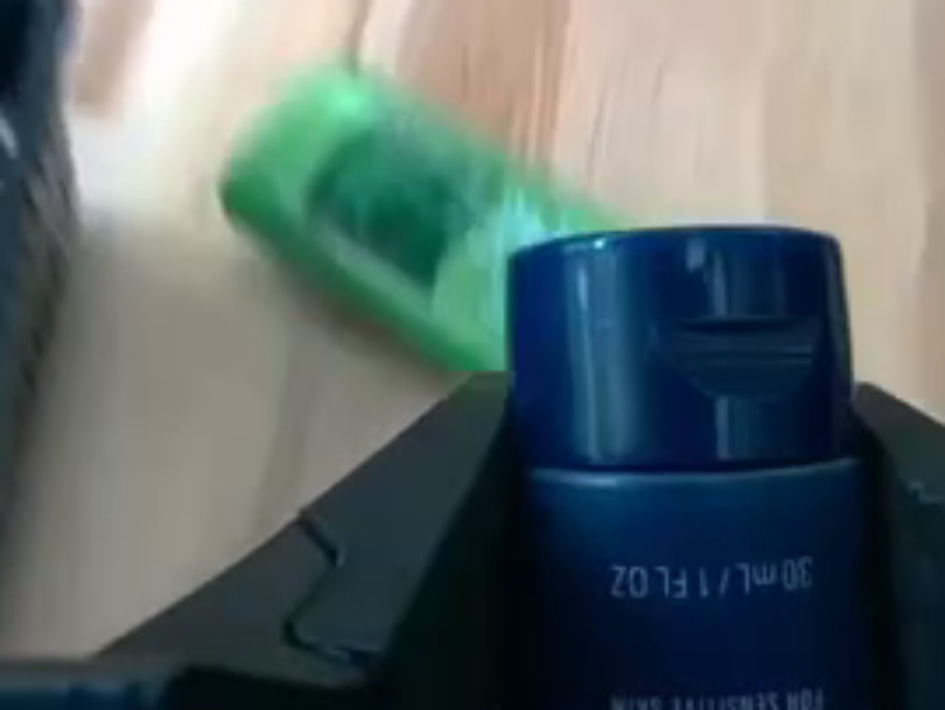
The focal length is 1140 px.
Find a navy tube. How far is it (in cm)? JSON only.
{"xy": [673, 561], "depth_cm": 8.0}
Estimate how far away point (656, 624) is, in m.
0.080
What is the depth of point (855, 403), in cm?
9.6
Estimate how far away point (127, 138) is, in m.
0.238
